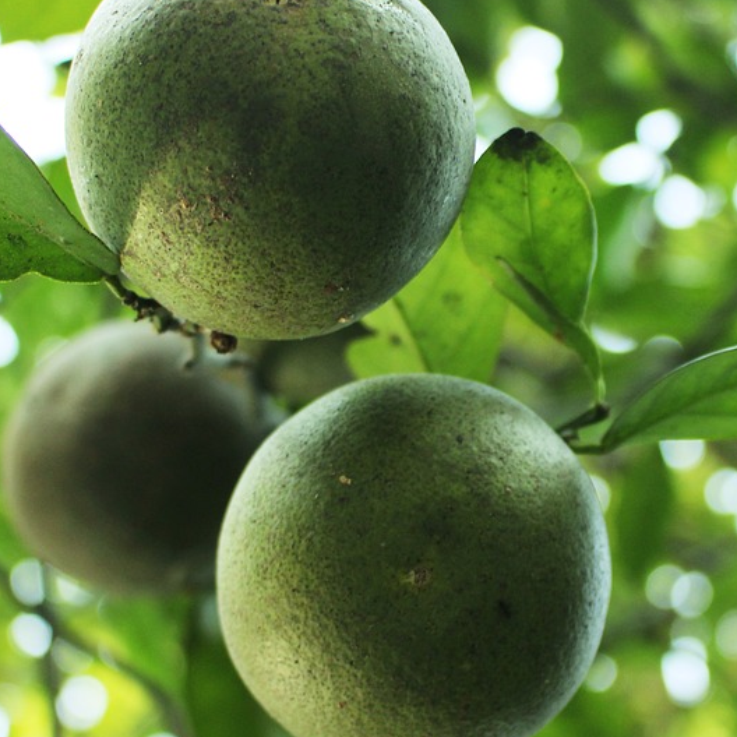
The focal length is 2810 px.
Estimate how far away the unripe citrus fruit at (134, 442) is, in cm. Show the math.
Endpoints: (172, 332), (75, 580)
Actual size ≈ 5.8 cm
Size in the image = √((172 − 75)² + (580 − 332)²) = 266 px
Depth = focal length × actual size / size in the image = 2810 × 5.8 / 266 = 61.3 cm
